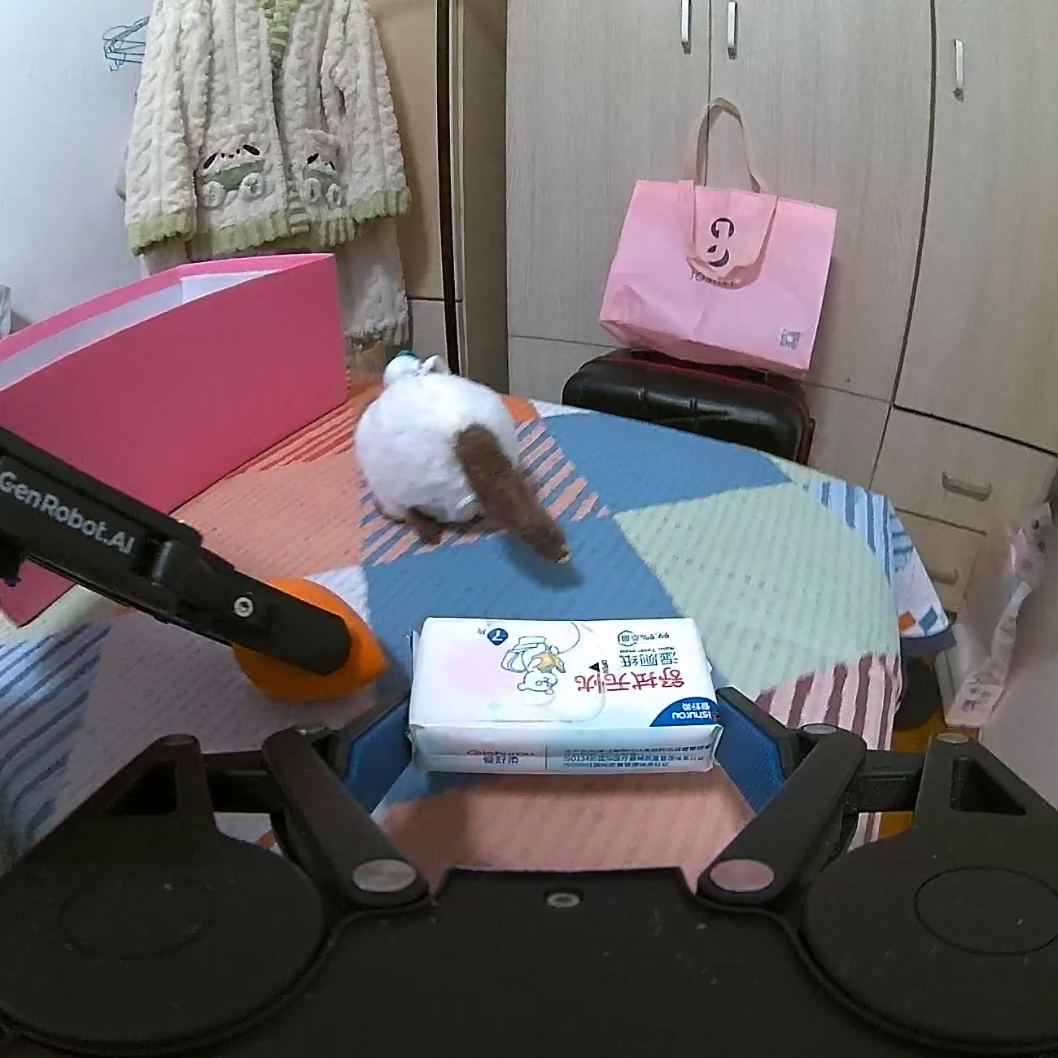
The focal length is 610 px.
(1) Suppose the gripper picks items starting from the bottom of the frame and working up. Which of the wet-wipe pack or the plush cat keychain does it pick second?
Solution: the plush cat keychain
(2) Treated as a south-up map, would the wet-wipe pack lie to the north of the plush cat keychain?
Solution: yes
